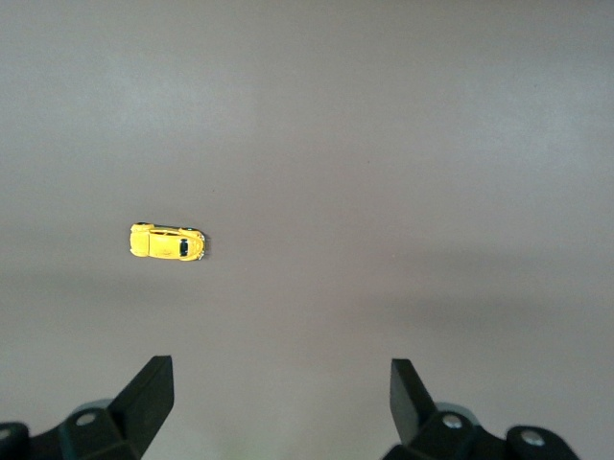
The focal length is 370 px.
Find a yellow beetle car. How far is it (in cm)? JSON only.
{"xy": [163, 241], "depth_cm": 51.4}
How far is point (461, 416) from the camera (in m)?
0.108
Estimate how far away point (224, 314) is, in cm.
56.5
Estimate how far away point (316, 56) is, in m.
0.491
